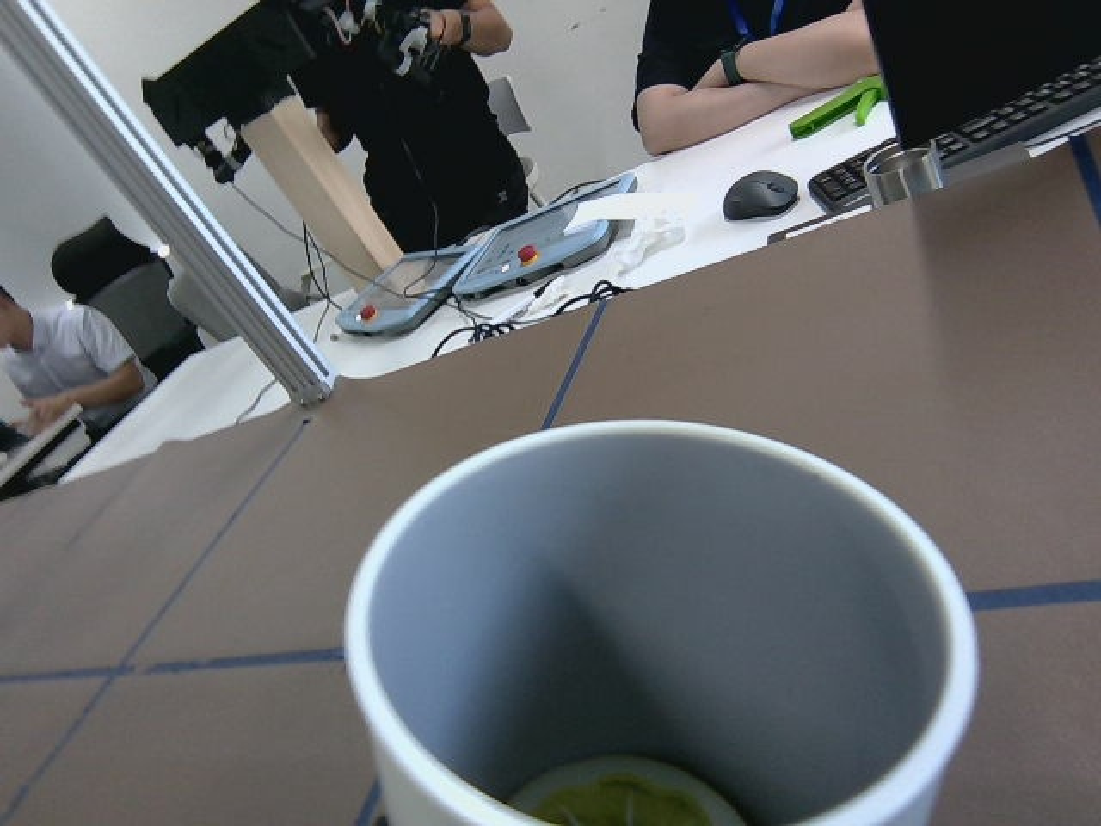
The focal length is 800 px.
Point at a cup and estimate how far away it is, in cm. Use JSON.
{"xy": [682, 594], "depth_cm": 15.2}
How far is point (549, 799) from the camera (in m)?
0.158
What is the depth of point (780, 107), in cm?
127.6
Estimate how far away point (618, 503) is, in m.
0.145
